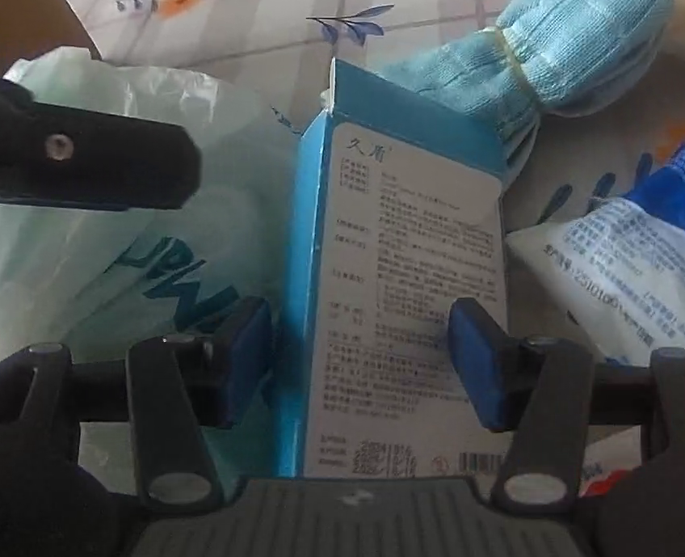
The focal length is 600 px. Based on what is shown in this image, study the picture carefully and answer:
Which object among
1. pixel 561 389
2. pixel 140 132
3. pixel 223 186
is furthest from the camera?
pixel 223 186

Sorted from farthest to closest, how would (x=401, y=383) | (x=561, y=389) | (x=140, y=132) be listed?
(x=401, y=383) > (x=140, y=132) > (x=561, y=389)

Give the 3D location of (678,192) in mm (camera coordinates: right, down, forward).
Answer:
(101, -22, 162)

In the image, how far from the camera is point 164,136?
129mm

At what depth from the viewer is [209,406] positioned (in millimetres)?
95

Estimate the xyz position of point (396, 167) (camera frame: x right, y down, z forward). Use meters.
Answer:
(0.015, -0.031, 0.167)

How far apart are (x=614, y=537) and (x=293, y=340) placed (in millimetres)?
104

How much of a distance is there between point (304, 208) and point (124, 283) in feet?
0.180

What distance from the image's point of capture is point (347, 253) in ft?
0.501

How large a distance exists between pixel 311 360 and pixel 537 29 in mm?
149

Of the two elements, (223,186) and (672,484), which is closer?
(672,484)

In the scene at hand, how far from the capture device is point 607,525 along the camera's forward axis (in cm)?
5.3

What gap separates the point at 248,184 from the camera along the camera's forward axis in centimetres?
19.7

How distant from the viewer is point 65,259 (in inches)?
6.06

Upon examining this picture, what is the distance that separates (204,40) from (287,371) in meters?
0.295

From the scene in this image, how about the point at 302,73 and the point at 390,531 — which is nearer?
the point at 390,531

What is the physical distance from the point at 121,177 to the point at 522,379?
0.289 feet

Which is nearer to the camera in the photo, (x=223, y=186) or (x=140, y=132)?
(x=140, y=132)

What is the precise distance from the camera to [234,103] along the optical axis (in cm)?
20.8

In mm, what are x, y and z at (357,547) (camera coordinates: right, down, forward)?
(1, 26, 54)

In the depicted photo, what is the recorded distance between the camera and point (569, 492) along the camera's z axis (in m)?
0.060

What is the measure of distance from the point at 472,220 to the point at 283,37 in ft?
0.732

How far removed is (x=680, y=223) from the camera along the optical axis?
0.156 m
